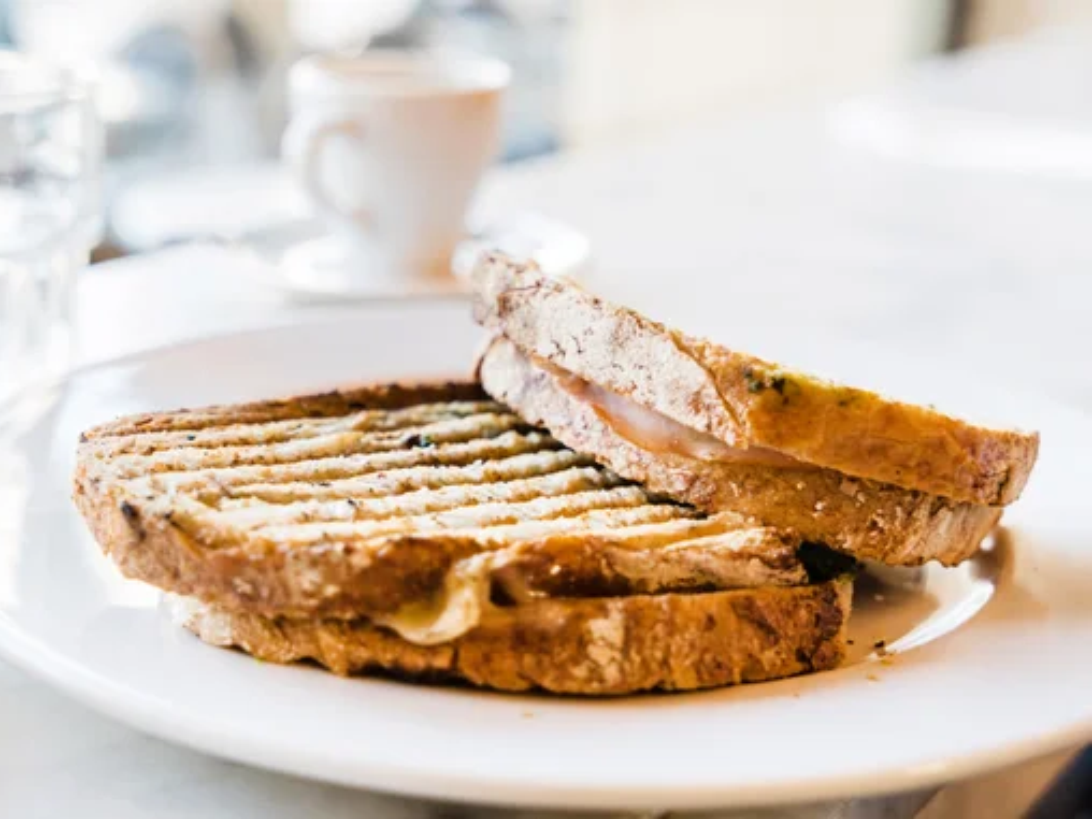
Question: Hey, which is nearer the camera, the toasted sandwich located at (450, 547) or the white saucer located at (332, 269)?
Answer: the toasted sandwich

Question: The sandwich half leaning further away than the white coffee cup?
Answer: no

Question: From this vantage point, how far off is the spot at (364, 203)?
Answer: 62.9 centimeters

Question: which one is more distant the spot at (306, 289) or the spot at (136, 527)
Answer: the spot at (306, 289)

